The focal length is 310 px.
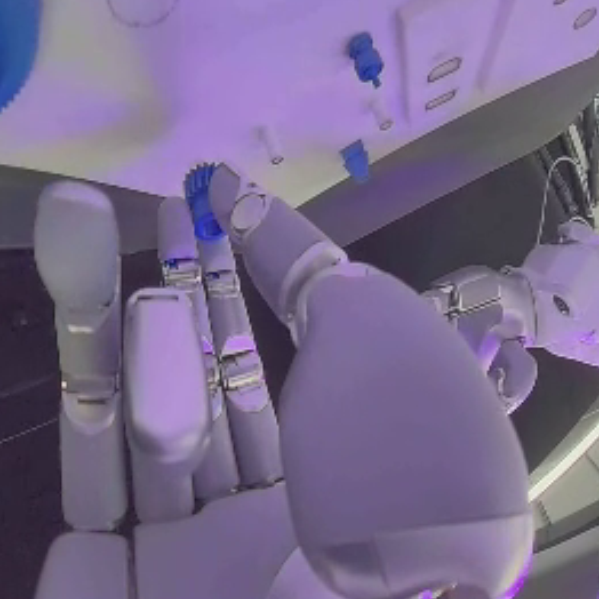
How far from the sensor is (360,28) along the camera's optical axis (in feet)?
0.402

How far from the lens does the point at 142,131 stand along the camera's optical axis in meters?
0.128

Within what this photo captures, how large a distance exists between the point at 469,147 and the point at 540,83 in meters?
0.133

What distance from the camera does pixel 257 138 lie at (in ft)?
0.587

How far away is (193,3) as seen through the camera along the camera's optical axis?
8.2cm

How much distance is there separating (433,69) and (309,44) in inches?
3.39

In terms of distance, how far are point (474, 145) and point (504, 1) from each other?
0.890ft

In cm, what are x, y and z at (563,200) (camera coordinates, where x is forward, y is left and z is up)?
(56.0, -62.5, 19.0)

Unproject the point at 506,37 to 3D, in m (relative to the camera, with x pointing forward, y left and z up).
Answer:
(0.138, -0.127, 0.129)

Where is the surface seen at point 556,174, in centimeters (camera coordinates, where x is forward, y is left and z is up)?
(55.2, -60.1, 23.4)

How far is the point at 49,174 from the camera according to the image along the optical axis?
124 mm

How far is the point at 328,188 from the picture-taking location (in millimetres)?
317

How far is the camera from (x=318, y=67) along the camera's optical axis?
0.139m

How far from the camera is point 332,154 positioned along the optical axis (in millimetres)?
244

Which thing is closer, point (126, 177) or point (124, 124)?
point (124, 124)

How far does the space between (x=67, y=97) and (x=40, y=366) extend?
661mm

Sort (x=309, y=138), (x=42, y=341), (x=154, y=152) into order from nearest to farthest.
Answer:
(x=154, y=152), (x=309, y=138), (x=42, y=341)

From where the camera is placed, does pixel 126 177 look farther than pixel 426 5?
Yes

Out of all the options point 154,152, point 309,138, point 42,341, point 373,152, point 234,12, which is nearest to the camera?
point 234,12

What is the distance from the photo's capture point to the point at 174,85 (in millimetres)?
112

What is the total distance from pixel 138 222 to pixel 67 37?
159 mm

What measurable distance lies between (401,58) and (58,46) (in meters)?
0.163
